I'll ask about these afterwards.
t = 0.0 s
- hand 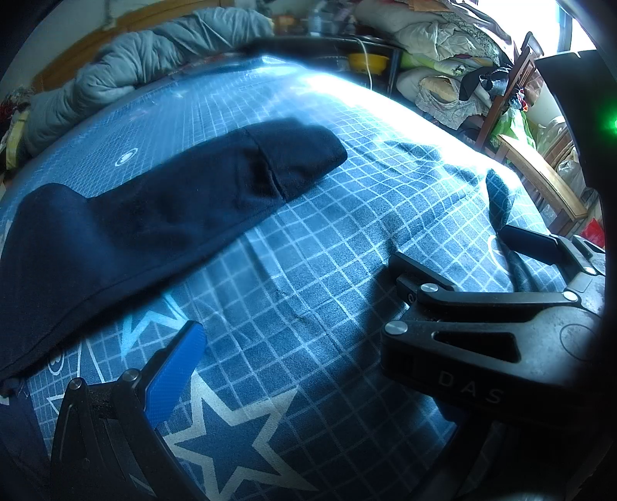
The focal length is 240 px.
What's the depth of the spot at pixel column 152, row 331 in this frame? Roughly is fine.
110 mm, roughly.
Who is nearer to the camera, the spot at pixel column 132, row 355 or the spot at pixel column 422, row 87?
The nearer one is the spot at pixel column 132, row 355.
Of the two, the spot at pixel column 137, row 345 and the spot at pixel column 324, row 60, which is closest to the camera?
The spot at pixel column 137, row 345 sits closer.
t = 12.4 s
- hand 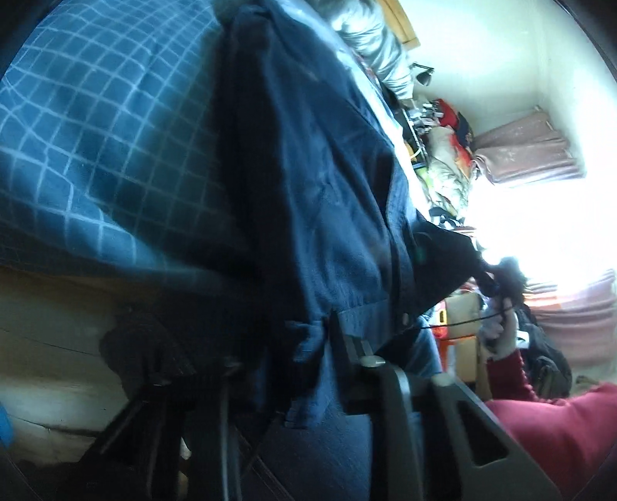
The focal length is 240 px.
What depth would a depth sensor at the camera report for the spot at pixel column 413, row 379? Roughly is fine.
It's about 66 mm away.
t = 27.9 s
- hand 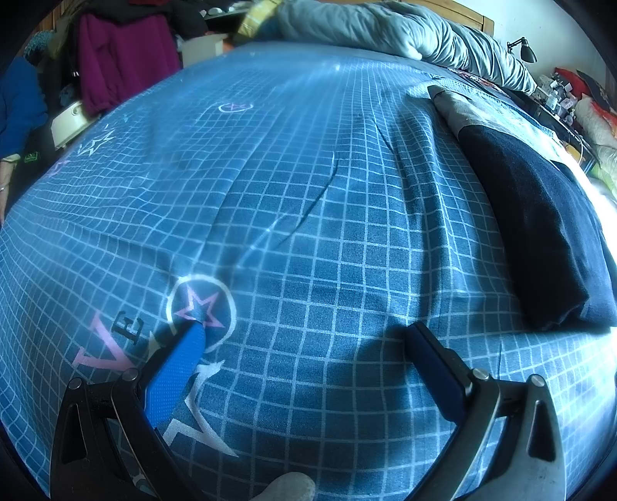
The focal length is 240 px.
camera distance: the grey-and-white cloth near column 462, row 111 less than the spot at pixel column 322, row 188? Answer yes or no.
No.
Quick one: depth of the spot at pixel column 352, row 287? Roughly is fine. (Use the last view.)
About 121 mm.
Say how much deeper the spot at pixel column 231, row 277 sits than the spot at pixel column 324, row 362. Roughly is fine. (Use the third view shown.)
About 23 mm.
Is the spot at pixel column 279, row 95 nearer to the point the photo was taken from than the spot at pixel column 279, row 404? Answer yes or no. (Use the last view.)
No.
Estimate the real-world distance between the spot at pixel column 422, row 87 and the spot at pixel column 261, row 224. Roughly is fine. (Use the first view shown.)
My estimate is 1315 mm.
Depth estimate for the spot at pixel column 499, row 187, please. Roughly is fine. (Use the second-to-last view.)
1672 mm or so.
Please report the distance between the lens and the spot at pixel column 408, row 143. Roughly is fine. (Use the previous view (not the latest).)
Roughly 1704 mm.
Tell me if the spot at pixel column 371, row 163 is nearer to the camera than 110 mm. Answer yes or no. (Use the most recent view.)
No.
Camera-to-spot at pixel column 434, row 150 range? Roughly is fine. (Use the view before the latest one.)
1757 mm.
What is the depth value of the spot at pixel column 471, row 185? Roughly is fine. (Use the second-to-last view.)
1727 mm or so.
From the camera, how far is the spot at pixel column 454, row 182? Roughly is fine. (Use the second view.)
Approximately 1720 mm.
